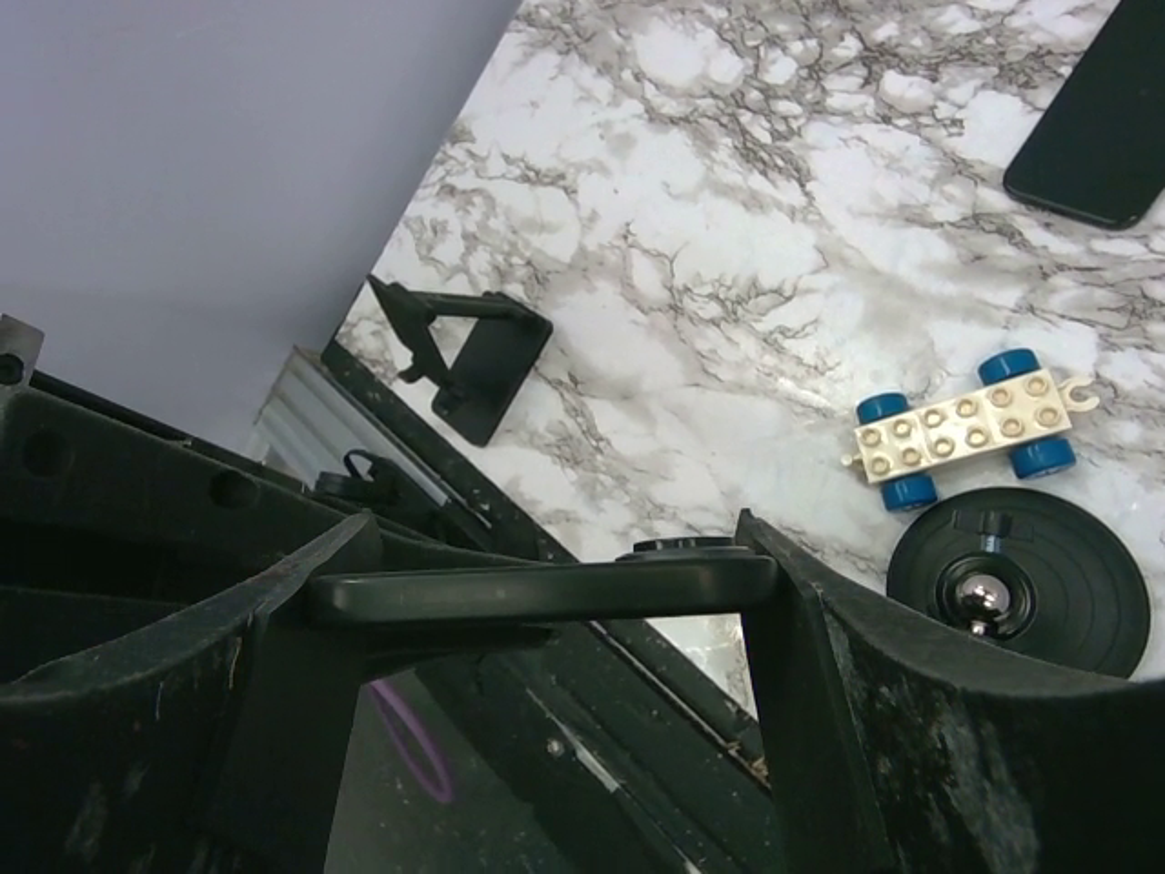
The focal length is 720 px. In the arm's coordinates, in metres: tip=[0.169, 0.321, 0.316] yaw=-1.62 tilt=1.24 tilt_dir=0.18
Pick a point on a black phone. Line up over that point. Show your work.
Black phone: pixel (1089, 164)
Spot straight below the gripper: (878, 609)
Error right in the picture ≈ 0.136 m
Error up in the picture ≈ 0.218 m
Picture right, in the arm's axes = (cos(yaw), sin(yaw)) = (cos(-1.62), sin(-1.62)) = (-0.049, -0.999)
Picture up, in the arm's axes = (-sin(yaw), cos(yaw)) = (0.999, -0.049)
Move = error right × picture right + error up × picture up = 0.136 × (-0.049, -0.999) + 0.218 × (0.999, -0.049) = (0.211, -0.147) m
Target = tip + move = (0.169, 0.321) + (0.211, -0.147) = (0.380, 0.174) m
Distance to move = √(0.211² + (-0.147)²) = 0.257 m
Lined up before the move (within 0.02 m)? 0.257 ≥ 0.02, so no
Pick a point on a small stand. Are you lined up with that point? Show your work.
Small stand: pixel (499, 354)
Spot straight below the gripper: (878, 609)
Error right in the picture ≈ -0.257 m
Error up in the picture ≈ 0.208 m
Picture right, in the arm's axes = (cos(yaw), sin(yaw)) = (cos(-1.62), sin(-1.62)) = (-0.049, -0.999)
Picture up, in the arm's axes = (-sin(yaw), cos(yaw)) = (0.999, -0.049)
Move = error right × picture right + error up × picture up = -0.257 × (-0.049, -0.999) + 0.208 × (0.999, -0.049) = (0.220, 0.247) m
Target = tip + move = (0.169, 0.321) + (0.220, 0.247) = (0.389, 0.568) m
Distance to move = √(0.220² + 0.247²) = 0.331 m
Lined up (within 0.02 m)? 0.331 ≥ 0.02, so no
